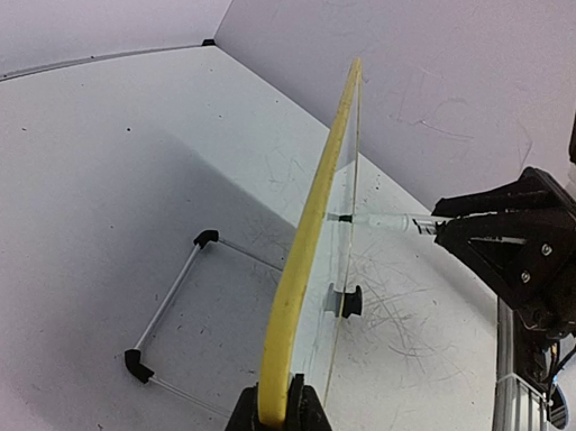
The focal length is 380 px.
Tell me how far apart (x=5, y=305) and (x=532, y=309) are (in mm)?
344

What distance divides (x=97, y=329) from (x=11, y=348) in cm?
6.5

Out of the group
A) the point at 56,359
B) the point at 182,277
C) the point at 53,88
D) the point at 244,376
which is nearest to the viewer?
the point at 56,359

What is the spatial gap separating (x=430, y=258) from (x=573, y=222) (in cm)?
38.6

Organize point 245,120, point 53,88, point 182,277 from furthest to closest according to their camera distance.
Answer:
point 245,120 > point 53,88 > point 182,277

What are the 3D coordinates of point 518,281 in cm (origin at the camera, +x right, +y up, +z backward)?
(13.4, -3.9, -19.3)

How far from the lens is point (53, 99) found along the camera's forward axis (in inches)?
14.82

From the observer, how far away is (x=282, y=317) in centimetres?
7.8

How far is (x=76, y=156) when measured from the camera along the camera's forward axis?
1.118ft

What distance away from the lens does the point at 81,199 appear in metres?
0.310

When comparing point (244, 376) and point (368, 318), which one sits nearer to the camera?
point (244, 376)

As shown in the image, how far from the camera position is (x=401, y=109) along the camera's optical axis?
2.102 feet

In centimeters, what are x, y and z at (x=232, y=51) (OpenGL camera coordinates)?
(-11.4, 34.3, -74.3)

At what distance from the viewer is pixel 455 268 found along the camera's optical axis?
55.8 cm

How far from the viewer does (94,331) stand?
24.0 cm

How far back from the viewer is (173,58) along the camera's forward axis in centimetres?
58.6

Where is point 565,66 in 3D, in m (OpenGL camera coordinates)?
(0.455, 0.239, -0.478)

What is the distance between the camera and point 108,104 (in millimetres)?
420

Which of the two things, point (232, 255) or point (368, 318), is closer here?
point (232, 255)

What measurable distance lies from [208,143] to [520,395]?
1.719 feet

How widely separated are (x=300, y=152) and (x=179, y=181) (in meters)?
0.224

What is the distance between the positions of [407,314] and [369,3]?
0.513 meters

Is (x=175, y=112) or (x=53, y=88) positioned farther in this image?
(x=175, y=112)
